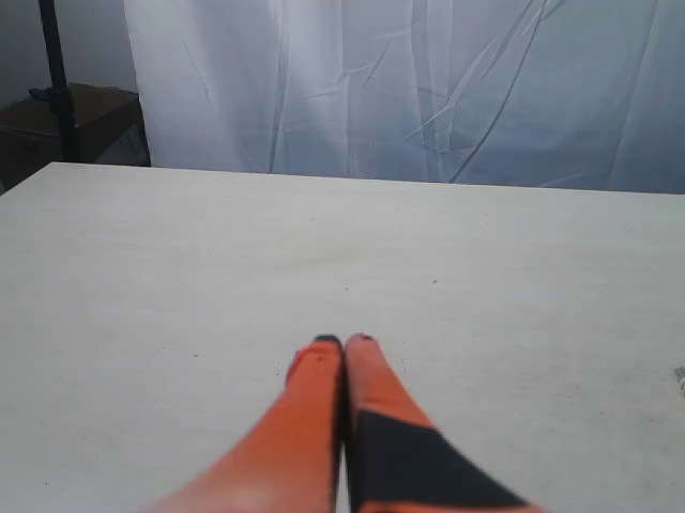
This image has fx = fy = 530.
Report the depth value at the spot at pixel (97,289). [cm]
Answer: 45.8 cm
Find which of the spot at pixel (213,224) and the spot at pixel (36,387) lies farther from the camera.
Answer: the spot at pixel (213,224)
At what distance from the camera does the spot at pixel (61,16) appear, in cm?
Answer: 83.1 cm
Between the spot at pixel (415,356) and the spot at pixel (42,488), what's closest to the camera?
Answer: the spot at pixel (42,488)
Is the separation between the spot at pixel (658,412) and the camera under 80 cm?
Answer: yes
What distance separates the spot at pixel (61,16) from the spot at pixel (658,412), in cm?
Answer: 92.5 cm
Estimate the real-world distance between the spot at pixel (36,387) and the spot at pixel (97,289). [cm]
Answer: 11.4 cm
